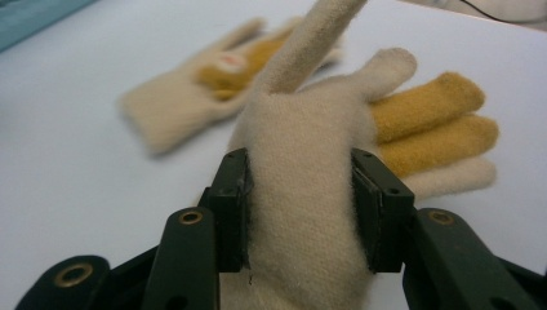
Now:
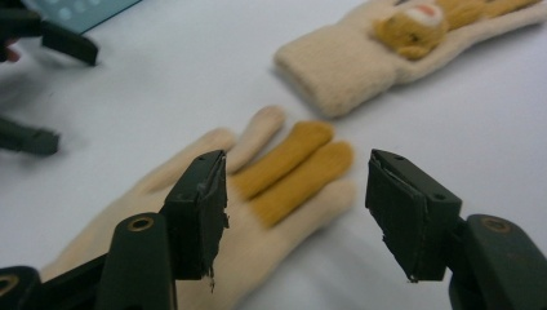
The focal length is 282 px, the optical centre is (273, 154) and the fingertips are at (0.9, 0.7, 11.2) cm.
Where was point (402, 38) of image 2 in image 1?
[213, 84]
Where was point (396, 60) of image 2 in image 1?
[210, 102]
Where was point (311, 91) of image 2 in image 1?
[143, 132]
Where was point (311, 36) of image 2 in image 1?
[149, 84]
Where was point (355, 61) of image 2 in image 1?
[177, 105]
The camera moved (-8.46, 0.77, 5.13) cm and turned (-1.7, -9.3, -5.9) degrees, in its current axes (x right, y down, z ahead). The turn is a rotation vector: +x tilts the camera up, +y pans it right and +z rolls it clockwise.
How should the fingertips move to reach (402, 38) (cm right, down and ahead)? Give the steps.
Same point in image 1: (213, 84)
Lens distortion: small
With the camera's turn undone = (213, 84) rotated by (1.7, 9.3, 5.9) degrees = (267, 73)
Disparity in x = 267 - 402 = -135 px
Pixels from centre = 267 - 273 = -6 px
Depth = (focal length * move right - pixels from centre * move ahead) / disparity = (282 * (-8.46) - (-6) * 5.13) / (-135) = (-2385.72 - (-30.78)) / (-135) = -2354.94 / (-135) = 17.4 cm
Right of the camera = (x - centre x) * depth / focal length = (402 - 273) * 17.4 / 282 = 8.0 cm
Down from the camera = (y - centre y) * depth / focal length = (38 - 154) * 17.4 / 282 = -7.2 cm
Offset = (right, down, depth) - fingertips = (8.0, -7.2, 17.4) - (0.9, 0.7, 11.2) = (7.1, -7.9, 6.2) cm
Between the fingers? no
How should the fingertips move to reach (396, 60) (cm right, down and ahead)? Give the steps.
Same point in image 1: (210, 102)
Lens distortion: small
With the camera's turn undone = (210, 102) rotated by (1.7, 9.3, 5.9) degrees = (262, 91)
Disparity in x = 262 - 396 = -134 px
Pixels from centre = 262 - 273 = -11 px
Depth = (focal length * move right - pixels from centre * move ahead) / disparity = (282 * (-8.46) - (-11) * 5.13) / (-134) = (-2385.72 - (-56.43)) / (-134) = -2329.29 / (-134) = 17.4 cm
Right of the camera = (x - centre x) * depth / focal length = (396 - 273) * 17.4 / 282 = 7.6 cm
Down from the camera = (y - centre y) * depth / focal length = (60 - 154) * 17.4 / 282 = -5.8 cm
Offset = (right, down, depth) - fingertips = (7.6, -5.8, 17.4) - (0.9, 0.7, 11.2) = (6.7, -6.5, 6.2) cm
Between the fingers? no
